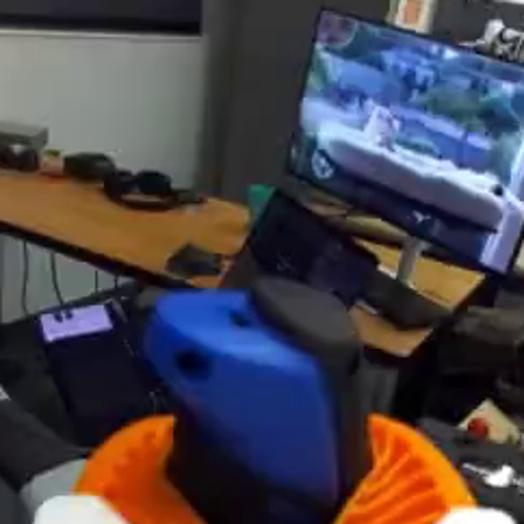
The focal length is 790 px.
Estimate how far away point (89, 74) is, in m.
2.995
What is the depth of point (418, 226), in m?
1.619
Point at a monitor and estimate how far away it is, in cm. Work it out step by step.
Position in the image: (427, 120)
Opposite edges: (395, 223), (448, 47)
Apparent size = √((448 − 395)² + (223 − 47)²) = 184 px
True size ≈ 35.0 cm
Distance = focal length × true size / apparent size = 790 × 35.0 / 184 = 150.3 cm
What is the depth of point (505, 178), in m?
1.447
